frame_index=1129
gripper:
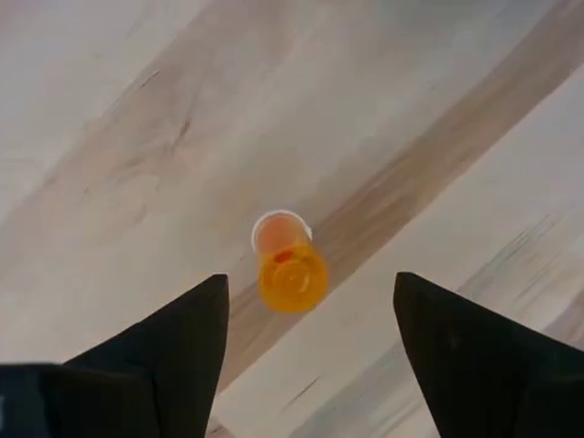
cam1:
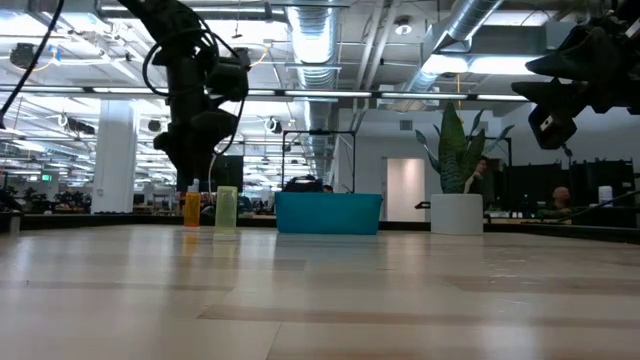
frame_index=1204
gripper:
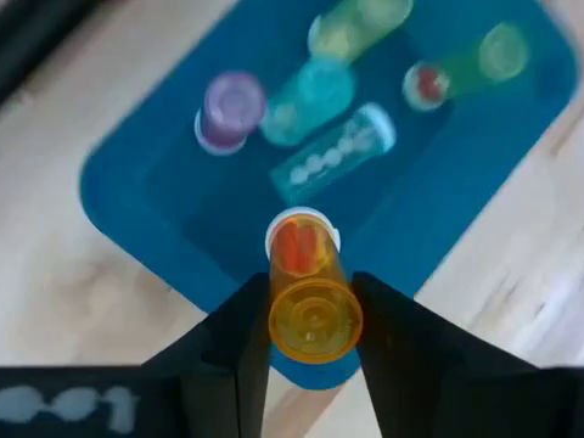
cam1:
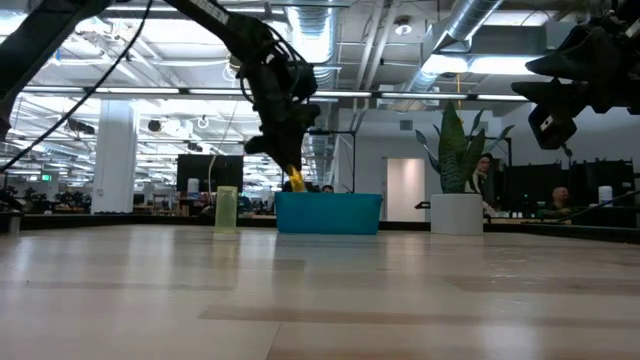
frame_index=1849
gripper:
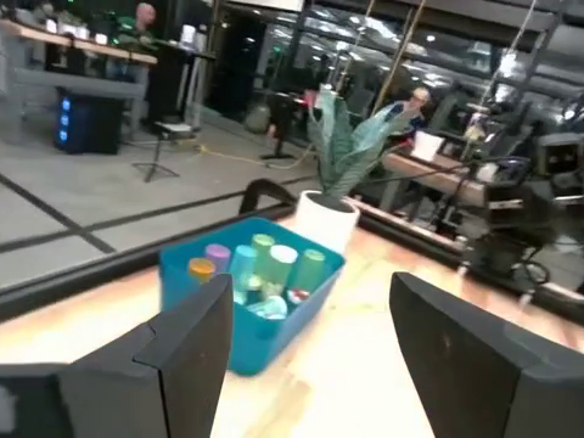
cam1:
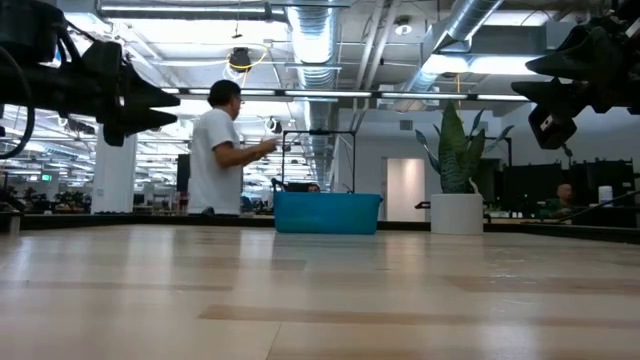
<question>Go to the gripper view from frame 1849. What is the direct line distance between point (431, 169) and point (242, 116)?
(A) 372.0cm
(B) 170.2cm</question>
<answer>A</answer>
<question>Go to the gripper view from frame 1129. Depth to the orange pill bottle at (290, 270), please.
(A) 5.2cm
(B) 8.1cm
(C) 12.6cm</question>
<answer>C</answer>
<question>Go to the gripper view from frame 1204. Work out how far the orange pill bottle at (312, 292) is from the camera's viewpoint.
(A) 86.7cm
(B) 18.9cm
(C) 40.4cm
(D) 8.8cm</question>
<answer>D</answer>
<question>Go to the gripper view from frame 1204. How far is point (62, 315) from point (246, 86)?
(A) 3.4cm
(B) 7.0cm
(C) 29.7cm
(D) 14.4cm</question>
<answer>D</answer>
